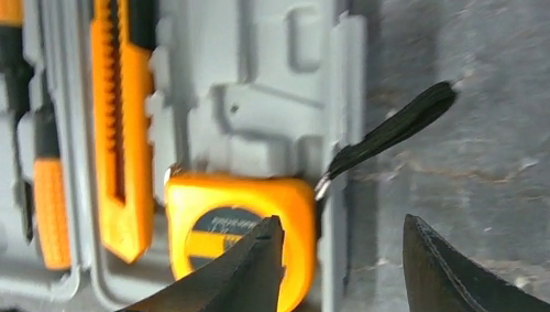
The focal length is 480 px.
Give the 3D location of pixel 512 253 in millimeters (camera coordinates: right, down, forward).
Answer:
(88, 36, 165)

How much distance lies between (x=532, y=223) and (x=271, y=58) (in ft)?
0.390

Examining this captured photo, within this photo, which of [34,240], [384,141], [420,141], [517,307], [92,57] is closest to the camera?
[517,307]

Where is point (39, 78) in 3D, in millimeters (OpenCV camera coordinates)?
(-112, -37, 248)

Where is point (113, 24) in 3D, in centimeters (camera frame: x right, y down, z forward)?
(-6.8, -5.6, 21.9)

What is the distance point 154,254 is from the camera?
0.237 metres

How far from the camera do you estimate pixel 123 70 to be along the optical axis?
0.215m

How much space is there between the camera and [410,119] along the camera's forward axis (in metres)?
0.143

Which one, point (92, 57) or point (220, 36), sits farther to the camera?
point (92, 57)

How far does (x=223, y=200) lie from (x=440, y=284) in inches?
4.40

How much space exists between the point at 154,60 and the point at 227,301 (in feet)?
0.507

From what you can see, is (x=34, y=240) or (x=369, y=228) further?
(x=34, y=240)

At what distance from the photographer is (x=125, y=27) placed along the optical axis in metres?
0.213

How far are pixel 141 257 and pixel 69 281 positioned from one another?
0.036 meters

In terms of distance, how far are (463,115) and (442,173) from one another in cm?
2.3

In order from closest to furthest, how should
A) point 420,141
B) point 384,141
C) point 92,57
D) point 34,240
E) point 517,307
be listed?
point 517,307
point 384,141
point 420,141
point 92,57
point 34,240

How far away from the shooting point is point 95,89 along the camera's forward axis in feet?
0.726

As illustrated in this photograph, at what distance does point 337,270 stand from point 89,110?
5.19 inches

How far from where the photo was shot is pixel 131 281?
22.9 cm

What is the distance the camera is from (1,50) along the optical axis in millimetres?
252

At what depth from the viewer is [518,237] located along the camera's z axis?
16.3cm

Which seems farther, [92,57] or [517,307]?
[92,57]

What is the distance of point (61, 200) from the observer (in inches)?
9.46
